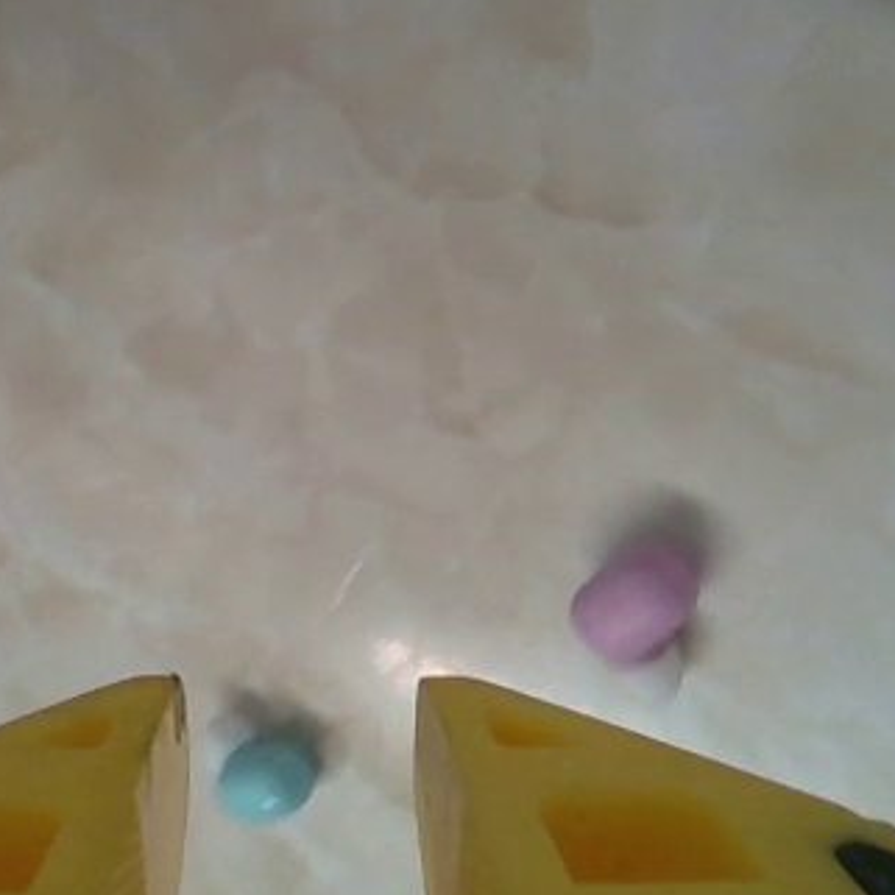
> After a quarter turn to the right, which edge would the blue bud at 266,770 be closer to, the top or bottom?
top
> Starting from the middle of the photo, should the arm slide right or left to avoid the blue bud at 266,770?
right
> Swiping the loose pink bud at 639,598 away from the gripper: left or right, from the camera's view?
right
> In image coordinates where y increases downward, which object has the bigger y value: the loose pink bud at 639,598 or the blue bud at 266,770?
the blue bud
